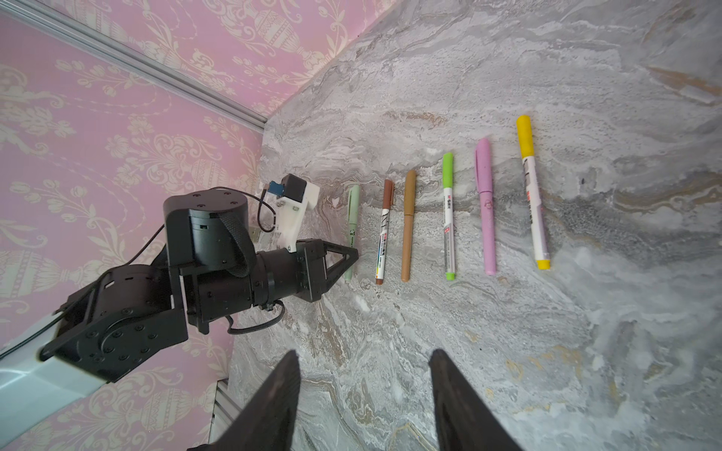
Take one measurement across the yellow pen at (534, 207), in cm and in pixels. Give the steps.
Real span: about 14.2 cm
Edges: (522, 115), (543, 270)
Span in the image = sqrt((543 - 522)^2 + (270 - 115)^2) = 156 px
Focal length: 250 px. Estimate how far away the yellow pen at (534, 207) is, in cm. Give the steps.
Depth = focal length * real span / span in the image = 250 * 14.2 / 156 = 22.8 cm
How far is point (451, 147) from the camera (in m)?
0.318
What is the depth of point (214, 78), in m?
0.687
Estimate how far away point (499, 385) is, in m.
0.235
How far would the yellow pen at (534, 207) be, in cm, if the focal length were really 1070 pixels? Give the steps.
Depth = focal length * real span / span in the image = 1070 * 14.2 / 156 = 97.4 cm
